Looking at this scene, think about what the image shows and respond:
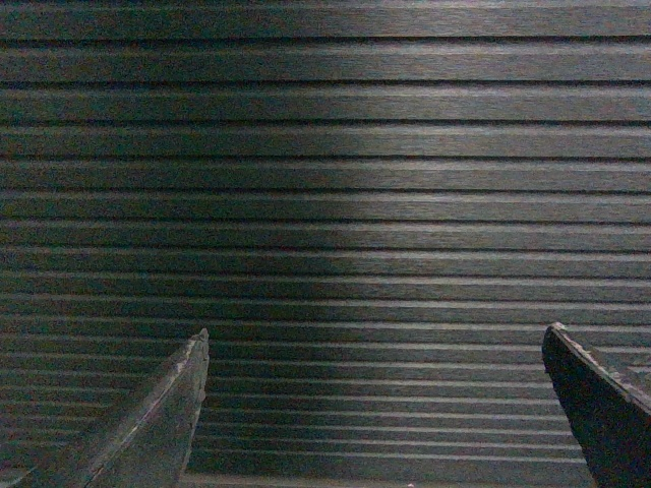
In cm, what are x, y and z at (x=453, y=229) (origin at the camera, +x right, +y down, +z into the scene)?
(8.3, -1.6, 28.5)

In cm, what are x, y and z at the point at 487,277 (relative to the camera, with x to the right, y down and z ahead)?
(11.5, 1.9, 30.4)

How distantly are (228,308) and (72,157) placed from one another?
0.149m

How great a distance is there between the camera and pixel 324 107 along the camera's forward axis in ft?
0.798

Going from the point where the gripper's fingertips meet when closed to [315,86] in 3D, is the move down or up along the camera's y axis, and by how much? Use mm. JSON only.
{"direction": "up", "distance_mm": 120}

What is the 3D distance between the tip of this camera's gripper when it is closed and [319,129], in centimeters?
18.0

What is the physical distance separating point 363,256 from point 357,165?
6.9cm

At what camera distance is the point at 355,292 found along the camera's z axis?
31.4cm

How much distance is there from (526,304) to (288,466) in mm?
290

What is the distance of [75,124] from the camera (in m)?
0.255

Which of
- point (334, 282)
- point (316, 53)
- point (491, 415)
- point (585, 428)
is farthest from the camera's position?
point (491, 415)

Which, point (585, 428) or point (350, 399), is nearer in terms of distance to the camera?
point (585, 428)

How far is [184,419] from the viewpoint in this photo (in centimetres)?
8.6

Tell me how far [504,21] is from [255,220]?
189 mm

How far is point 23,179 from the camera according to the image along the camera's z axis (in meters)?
0.277

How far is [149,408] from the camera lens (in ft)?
0.242

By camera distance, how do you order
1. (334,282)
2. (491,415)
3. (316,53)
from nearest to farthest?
1. (316,53)
2. (334,282)
3. (491,415)

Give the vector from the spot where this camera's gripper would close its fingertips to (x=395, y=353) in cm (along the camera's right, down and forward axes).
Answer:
(4.3, 6.3, 24.3)

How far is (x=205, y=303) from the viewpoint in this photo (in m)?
0.320

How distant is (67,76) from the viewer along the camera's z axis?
9.50 inches

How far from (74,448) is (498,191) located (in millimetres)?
264

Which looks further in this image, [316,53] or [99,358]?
[99,358]

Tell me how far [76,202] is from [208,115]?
120mm

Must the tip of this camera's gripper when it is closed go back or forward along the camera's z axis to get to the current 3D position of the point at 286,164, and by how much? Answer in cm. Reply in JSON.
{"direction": "forward", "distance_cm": 16.1}

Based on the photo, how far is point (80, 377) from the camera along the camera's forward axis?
364mm

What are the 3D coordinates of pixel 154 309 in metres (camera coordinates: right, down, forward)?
(-0.144, 0.046, 0.326)

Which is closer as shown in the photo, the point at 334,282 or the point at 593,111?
the point at 593,111
